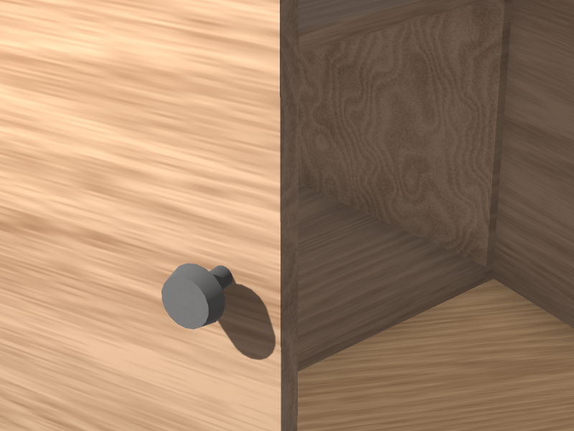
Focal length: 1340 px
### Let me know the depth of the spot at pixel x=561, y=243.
It's 1015 millimetres away.

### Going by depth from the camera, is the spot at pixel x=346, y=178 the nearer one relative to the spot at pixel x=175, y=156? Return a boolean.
False

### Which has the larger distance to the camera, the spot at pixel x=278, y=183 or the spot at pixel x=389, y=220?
It's the spot at pixel x=389, y=220.

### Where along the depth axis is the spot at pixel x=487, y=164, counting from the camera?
Its depth is about 1059 millimetres.

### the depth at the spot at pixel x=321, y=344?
Depth: 982 millimetres.

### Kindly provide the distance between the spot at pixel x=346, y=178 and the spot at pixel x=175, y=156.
Best guess: 637 millimetres.

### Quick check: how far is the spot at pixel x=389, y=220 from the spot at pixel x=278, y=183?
Straight line: 633 millimetres.

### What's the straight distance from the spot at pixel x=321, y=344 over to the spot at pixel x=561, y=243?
~200 millimetres

